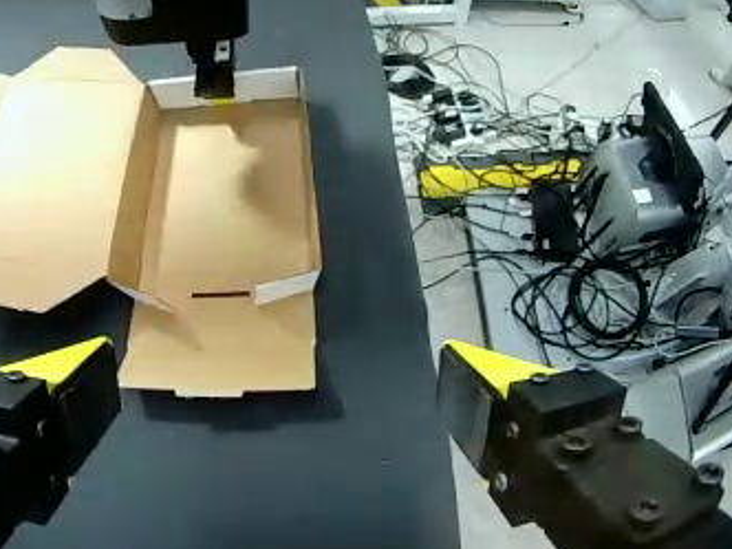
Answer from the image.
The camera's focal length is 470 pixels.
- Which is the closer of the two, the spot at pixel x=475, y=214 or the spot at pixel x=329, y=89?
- the spot at pixel x=329, y=89
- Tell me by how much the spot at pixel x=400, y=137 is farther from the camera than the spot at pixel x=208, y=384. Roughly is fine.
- 1012 millimetres
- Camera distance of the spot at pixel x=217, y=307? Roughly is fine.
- 324 millimetres
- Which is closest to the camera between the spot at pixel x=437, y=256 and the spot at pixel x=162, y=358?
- the spot at pixel x=162, y=358
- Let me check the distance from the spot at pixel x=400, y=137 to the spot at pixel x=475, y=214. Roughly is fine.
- 327 millimetres
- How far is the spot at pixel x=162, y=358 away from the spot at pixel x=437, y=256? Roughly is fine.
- 923 millimetres
